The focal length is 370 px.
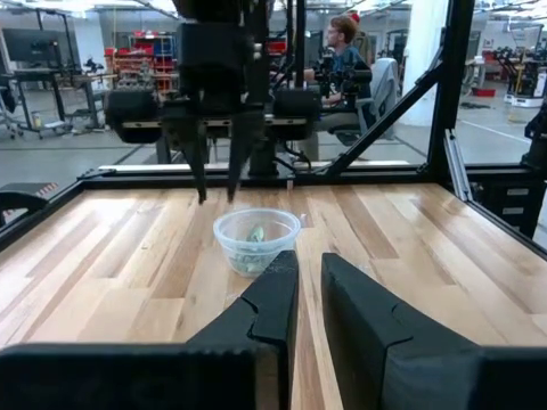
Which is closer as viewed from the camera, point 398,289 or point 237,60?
point 237,60

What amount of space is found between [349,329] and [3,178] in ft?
12.548

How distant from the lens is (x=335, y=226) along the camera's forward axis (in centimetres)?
57.8

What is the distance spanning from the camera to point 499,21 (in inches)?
165.10

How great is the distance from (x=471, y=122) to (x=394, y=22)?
4.712 ft

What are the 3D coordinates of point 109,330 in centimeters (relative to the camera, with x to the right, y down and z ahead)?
(-16.1, 12.4, 36.3)

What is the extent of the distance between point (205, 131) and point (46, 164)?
147.75 inches

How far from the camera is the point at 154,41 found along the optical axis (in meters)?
3.996

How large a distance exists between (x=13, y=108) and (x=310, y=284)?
4974 millimetres

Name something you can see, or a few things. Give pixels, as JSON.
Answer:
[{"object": "clear bin", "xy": [258, 238]}]

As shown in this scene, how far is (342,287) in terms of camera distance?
0.271ft

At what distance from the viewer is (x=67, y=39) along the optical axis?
421.5 cm

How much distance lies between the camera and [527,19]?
13.521ft

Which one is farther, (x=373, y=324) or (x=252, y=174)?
(x=252, y=174)

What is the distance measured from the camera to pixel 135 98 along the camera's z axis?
32.6cm

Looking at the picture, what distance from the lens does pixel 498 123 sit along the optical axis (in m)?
3.904

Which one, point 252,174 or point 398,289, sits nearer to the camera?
point 398,289

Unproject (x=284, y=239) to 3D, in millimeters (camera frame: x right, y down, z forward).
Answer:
(12, 40, 420)
